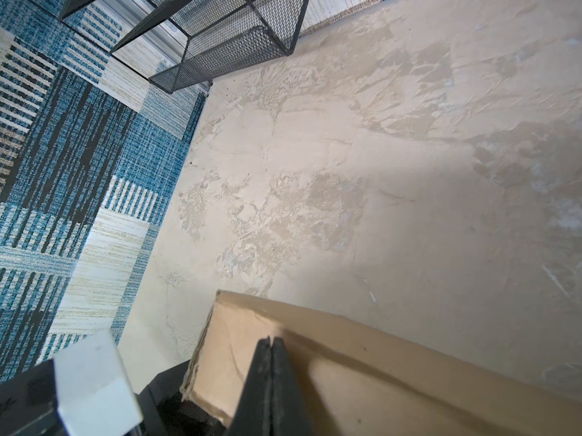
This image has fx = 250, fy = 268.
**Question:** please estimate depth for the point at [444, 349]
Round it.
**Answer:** 19 cm

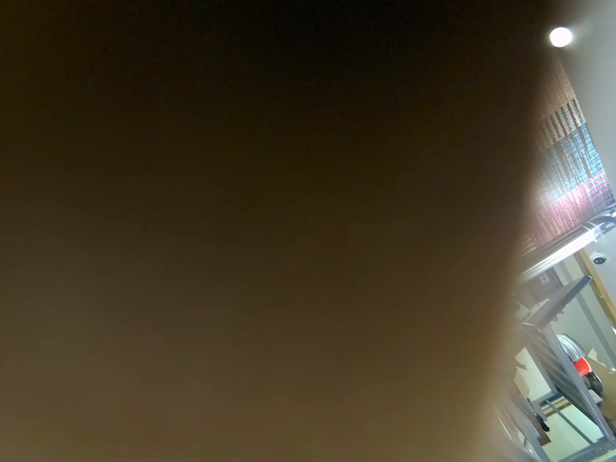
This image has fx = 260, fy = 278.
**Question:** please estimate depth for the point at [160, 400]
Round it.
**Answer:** 5 cm

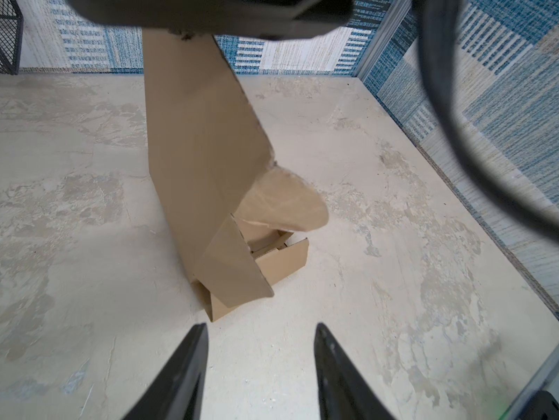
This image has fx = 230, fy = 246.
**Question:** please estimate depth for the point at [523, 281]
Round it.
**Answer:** 52 cm

